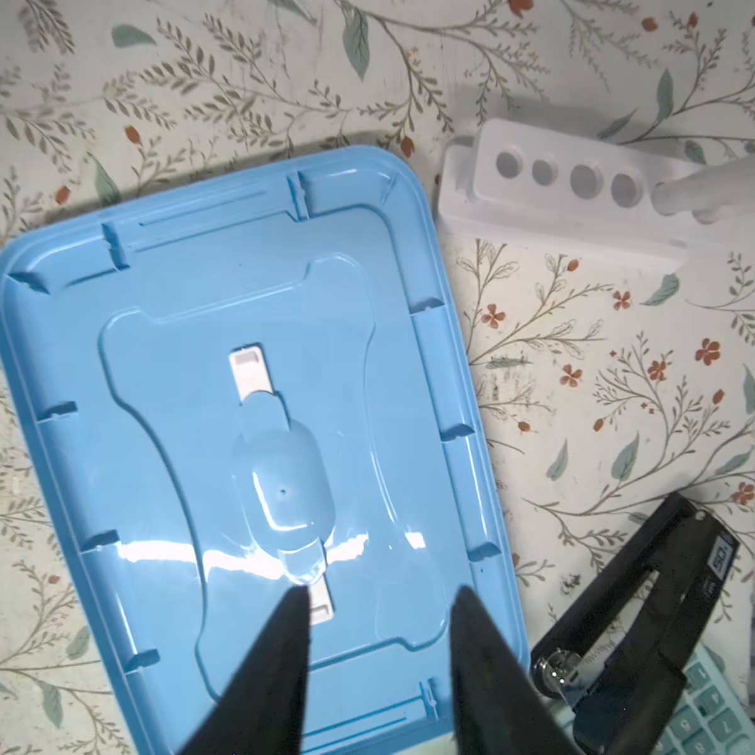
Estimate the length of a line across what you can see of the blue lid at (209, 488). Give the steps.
Real size ~ 25.5 cm
Opposite edges: (55, 527), (480, 420)
Size in pixels = sqrt((480 - 55)**2 + (527 - 420)**2) = 438 px
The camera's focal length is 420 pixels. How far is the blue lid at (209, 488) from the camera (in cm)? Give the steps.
Distance = focal length * real size / size in pixels = 420 * 25.5 / 438 = 24.5 cm
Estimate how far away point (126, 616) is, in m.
0.259
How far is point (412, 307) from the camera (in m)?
0.259
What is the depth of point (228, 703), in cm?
6.2
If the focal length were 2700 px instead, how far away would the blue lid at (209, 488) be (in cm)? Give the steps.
Distance = focal length * real size / size in pixels = 2700 * 25.5 / 438 = 157.2 cm
